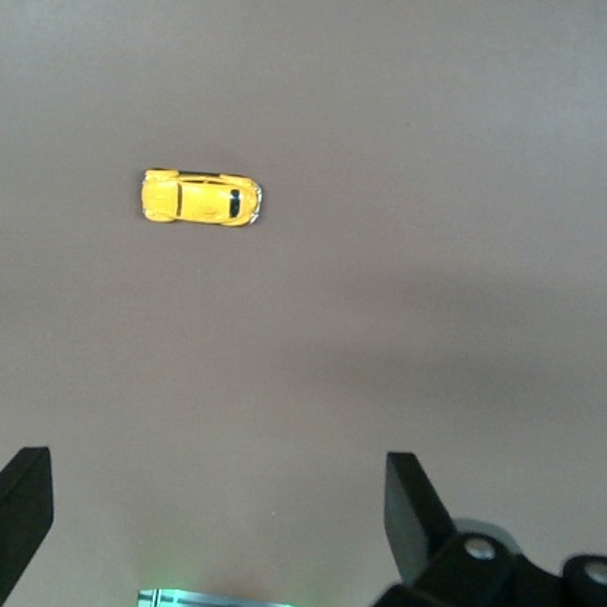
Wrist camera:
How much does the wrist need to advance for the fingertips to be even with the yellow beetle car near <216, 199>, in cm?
The yellow beetle car near <216, 199> is 35.0 centimeters ahead.

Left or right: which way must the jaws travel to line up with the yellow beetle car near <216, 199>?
The answer is left.

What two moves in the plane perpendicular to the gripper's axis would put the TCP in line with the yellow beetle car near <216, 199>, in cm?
The in-plane displacement from the gripper axis to the yellow beetle car near <216, 199> amounts to 2.5 centimeters left and 7.0 centimeters up.

